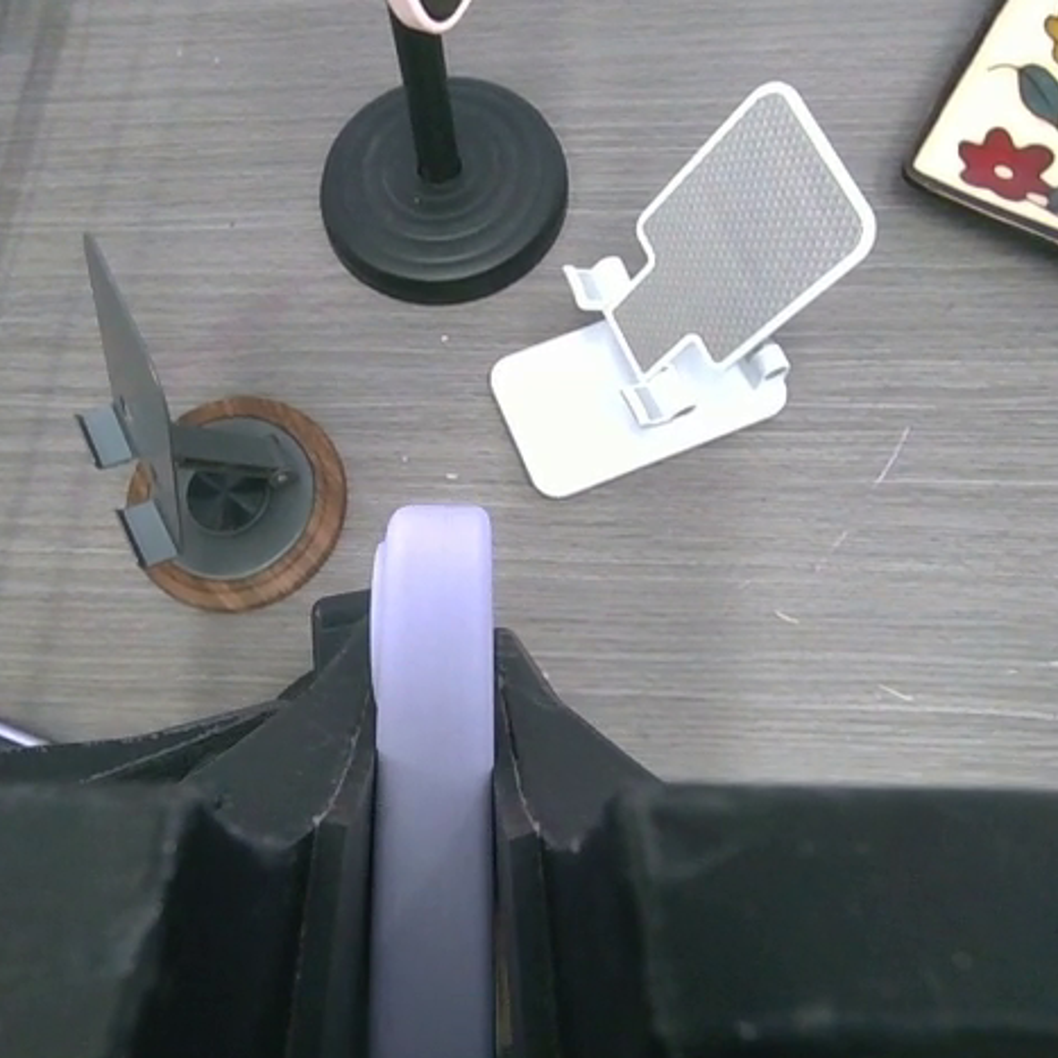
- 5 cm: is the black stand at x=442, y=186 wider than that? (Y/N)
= Y.
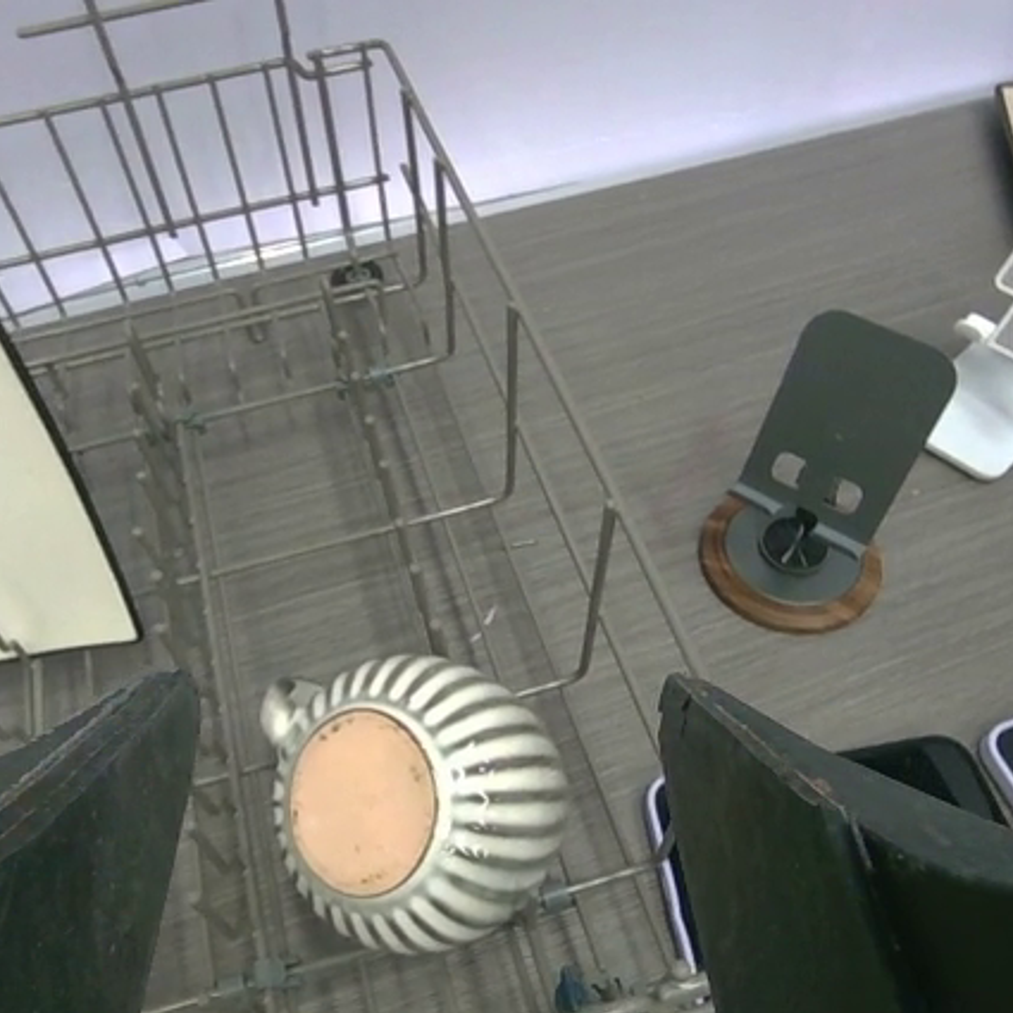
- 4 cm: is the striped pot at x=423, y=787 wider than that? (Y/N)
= Y.
